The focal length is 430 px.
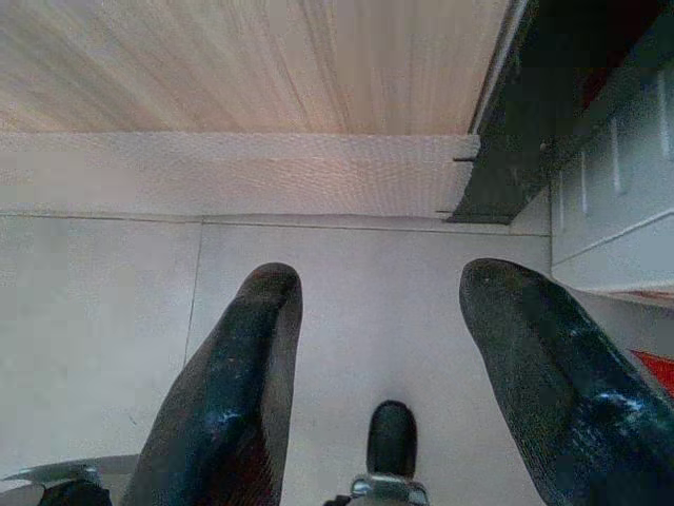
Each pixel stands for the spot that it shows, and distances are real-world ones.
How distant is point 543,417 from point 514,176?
1.524 ft

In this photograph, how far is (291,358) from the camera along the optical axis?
8.6cm

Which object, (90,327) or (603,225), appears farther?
(90,327)

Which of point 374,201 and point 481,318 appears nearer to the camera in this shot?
point 481,318

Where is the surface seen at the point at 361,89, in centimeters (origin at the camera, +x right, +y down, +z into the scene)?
(2.2, -13.3, 35.7)

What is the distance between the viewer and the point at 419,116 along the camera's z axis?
1.289ft

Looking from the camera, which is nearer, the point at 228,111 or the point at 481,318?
the point at 481,318

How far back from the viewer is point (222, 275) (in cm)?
72.7

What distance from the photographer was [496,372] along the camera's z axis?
8.6 cm

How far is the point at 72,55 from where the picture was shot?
34.3 cm

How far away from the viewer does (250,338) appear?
0.217 feet

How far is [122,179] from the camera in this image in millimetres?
604

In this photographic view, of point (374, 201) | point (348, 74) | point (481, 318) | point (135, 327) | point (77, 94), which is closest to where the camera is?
point (481, 318)

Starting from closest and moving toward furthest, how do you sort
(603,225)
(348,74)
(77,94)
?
1. (348,74)
2. (77,94)
3. (603,225)

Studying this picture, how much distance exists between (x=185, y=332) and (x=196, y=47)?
52.0 cm

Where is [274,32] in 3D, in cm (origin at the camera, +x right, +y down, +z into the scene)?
(-4.4, -15.1, 29.7)

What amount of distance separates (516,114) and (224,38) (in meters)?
0.252

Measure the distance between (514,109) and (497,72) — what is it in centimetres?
5.4

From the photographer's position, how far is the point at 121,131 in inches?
18.45

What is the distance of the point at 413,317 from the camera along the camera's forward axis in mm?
666

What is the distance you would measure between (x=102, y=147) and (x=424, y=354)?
53.6 cm

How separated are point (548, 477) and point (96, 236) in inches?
34.34

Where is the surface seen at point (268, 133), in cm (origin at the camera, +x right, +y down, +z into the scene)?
(-7.4, -11.9, 44.9)
